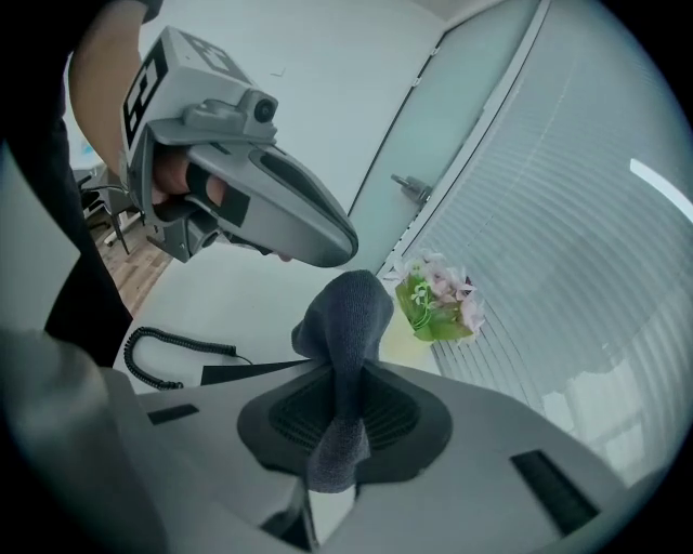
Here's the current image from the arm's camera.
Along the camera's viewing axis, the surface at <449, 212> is 43.1 centimeters out.
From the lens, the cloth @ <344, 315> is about 10.2 centimeters away.
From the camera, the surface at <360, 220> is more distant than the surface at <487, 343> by 87.5 centimeters.
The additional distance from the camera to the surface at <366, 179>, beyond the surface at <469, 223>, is 85.6 centimeters.
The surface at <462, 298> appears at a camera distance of 23.9 centimeters.
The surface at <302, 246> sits 8.5 centimeters from the camera.
